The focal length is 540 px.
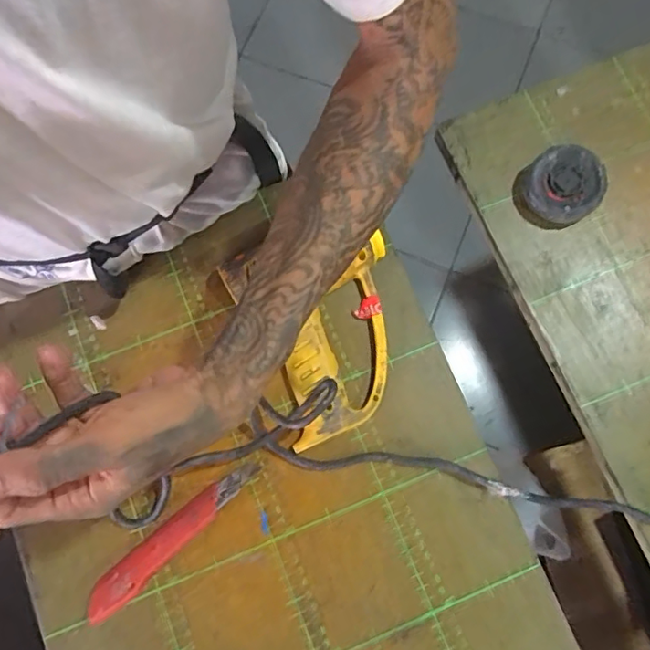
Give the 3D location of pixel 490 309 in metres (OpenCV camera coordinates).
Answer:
(0.419, -0.038, 1.374)

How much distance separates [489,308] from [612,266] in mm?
881

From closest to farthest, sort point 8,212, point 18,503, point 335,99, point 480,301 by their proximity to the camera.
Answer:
1. point 18,503
2. point 8,212
3. point 335,99
4. point 480,301

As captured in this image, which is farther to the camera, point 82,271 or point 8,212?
point 82,271

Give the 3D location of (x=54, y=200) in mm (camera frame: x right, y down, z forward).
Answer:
(-159, -73, 319)

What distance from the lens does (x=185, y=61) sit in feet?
1.024

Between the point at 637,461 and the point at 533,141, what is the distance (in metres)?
0.310

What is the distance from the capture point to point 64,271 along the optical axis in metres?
0.449

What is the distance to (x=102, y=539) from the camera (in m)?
0.466

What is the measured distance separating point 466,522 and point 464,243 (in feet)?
3.377

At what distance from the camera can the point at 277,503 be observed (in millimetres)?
465

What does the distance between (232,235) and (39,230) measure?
197 millimetres

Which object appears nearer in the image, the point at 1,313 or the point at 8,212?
the point at 8,212

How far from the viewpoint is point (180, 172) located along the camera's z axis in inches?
14.18

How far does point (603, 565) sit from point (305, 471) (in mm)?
935

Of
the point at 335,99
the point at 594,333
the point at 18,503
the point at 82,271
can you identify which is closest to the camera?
the point at 18,503

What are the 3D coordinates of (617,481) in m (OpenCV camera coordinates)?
(0.253, 0.135, 0.470)

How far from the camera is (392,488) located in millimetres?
467

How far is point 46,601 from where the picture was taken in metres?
0.451

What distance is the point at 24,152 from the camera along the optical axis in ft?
0.894

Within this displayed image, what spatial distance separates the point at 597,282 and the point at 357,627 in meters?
0.371

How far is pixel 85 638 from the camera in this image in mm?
446

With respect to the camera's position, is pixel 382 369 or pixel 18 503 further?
pixel 382 369
